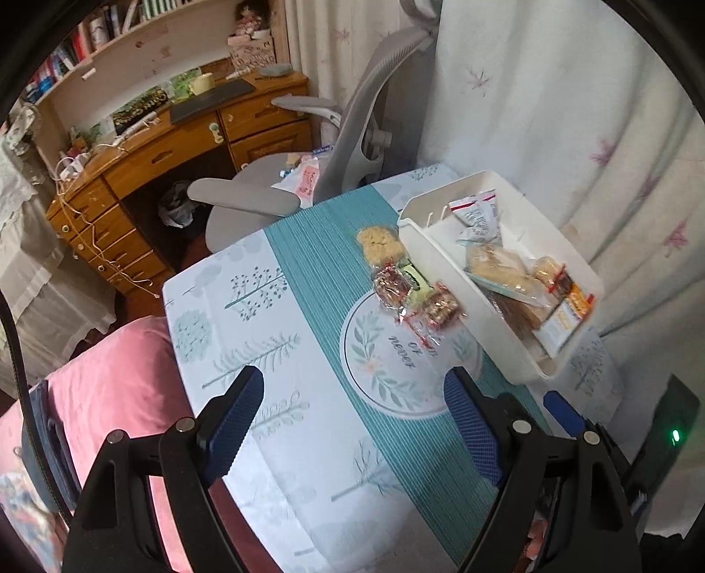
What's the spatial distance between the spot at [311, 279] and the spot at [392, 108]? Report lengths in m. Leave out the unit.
0.570
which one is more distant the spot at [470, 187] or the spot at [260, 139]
spot at [260, 139]
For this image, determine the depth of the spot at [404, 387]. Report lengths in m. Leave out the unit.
0.342
